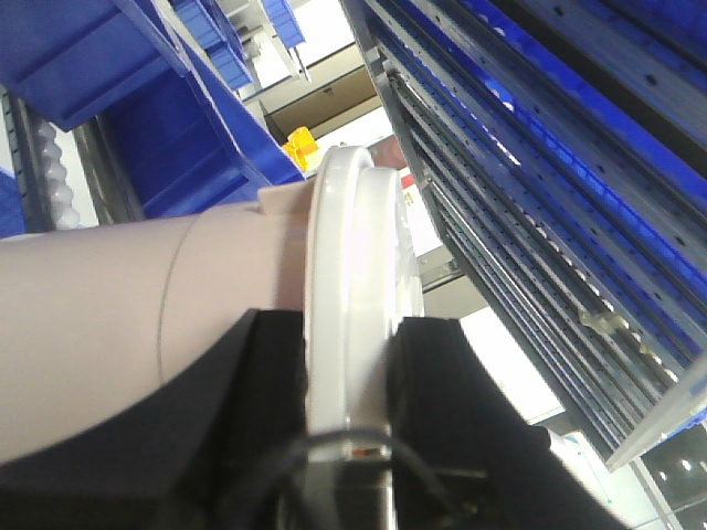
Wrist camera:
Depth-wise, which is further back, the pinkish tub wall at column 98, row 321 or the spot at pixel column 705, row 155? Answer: It would be the spot at pixel column 705, row 155.
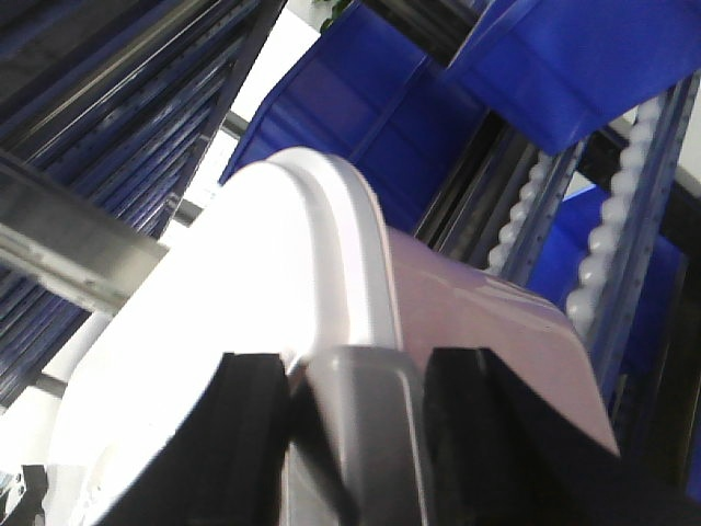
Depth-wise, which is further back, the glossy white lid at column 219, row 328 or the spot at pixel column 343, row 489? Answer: It would be the glossy white lid at column 219, row 328.
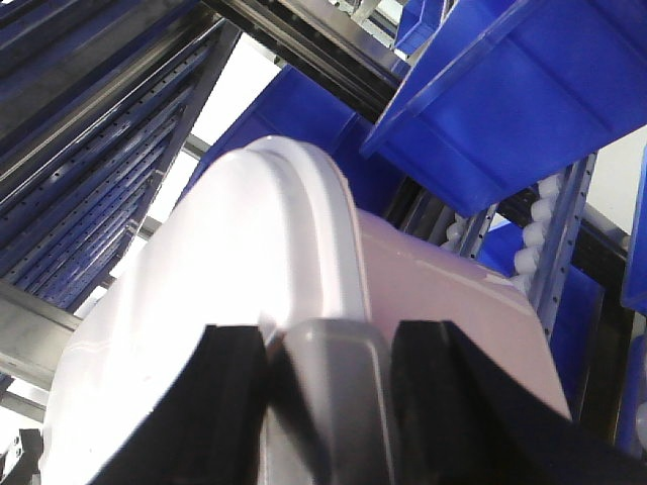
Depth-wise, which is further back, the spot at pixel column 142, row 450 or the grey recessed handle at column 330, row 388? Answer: It would be the grey recessed handle at column 330, row 388.
